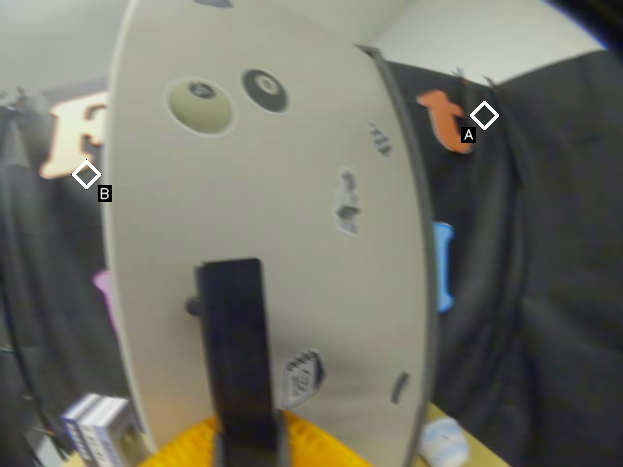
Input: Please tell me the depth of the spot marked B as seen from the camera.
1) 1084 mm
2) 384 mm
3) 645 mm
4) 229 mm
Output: 3
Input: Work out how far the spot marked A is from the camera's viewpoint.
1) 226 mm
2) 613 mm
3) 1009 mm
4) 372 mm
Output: 3
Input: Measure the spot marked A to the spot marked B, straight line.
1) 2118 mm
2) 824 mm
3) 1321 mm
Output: 3
